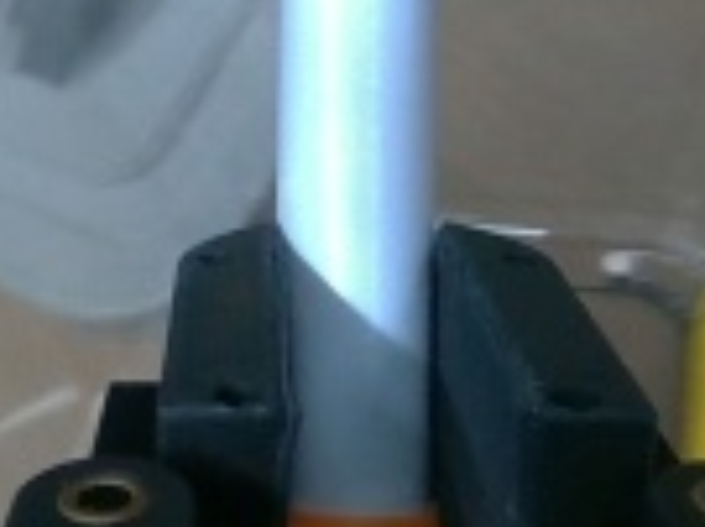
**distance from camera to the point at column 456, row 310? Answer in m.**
Estimated at 0.095 meters.

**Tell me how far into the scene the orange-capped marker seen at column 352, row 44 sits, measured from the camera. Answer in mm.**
Estimated at 99 millimeters.

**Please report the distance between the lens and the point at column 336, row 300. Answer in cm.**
Looks like 9.8 centimeters.

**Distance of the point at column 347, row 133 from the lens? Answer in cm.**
Estimated at 9.9 centimeters.

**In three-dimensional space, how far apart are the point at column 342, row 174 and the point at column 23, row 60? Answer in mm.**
The distance is about 122 millimeters.

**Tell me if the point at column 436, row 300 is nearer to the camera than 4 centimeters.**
No.

